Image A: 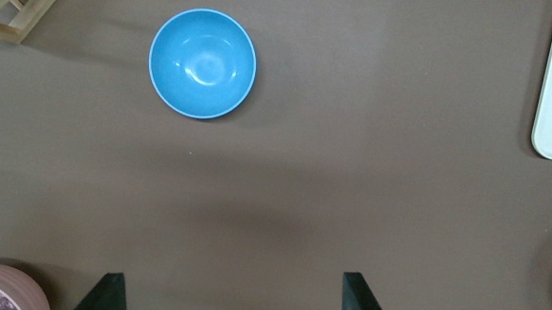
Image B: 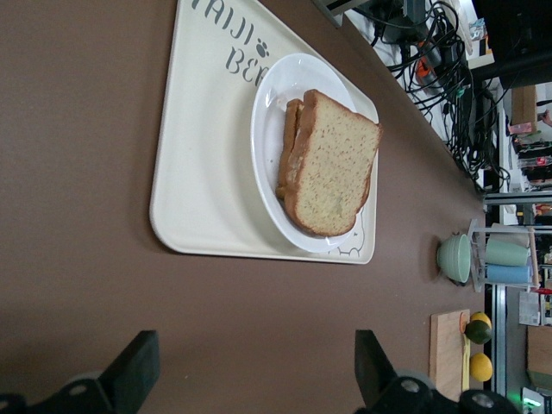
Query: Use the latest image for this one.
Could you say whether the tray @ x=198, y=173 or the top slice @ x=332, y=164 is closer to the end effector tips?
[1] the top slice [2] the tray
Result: [2]
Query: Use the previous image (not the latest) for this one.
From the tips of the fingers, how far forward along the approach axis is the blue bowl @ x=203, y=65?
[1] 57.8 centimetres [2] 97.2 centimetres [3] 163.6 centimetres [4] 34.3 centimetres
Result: [4]
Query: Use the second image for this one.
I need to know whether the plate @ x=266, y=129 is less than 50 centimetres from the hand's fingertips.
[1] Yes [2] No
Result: [1]
